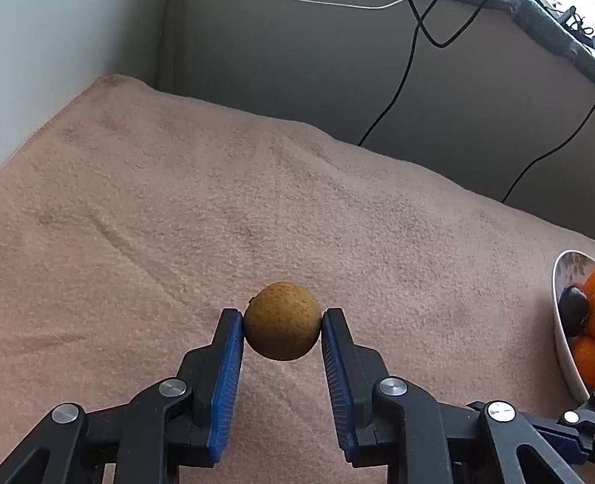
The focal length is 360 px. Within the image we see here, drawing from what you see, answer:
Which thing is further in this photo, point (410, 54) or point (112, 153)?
point (410, 54)

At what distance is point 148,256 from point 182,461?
113 millimetres

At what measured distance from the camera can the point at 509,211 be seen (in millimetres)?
311

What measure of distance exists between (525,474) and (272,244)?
6.22 inches

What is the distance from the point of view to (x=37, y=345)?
0.371ft

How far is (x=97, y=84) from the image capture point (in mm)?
228

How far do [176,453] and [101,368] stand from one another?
0.243 feet

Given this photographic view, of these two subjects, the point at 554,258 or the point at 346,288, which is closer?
the point at 346,288

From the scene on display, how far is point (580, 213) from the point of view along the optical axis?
49.2cm

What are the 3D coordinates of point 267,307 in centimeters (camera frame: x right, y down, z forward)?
(-1.0, 2.1, 11.6)

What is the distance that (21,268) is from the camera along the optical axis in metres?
0.129

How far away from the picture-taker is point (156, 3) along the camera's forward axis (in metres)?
0.292

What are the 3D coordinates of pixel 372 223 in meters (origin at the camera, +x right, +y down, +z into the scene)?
(0.048, -0.011, 0.227)

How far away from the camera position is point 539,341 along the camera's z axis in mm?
208

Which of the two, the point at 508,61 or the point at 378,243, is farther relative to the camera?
the point at 508,61

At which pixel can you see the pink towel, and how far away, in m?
(172, 218), 0.179 m

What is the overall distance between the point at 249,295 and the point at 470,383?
12.9 cm

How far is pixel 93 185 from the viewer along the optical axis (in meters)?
0.173
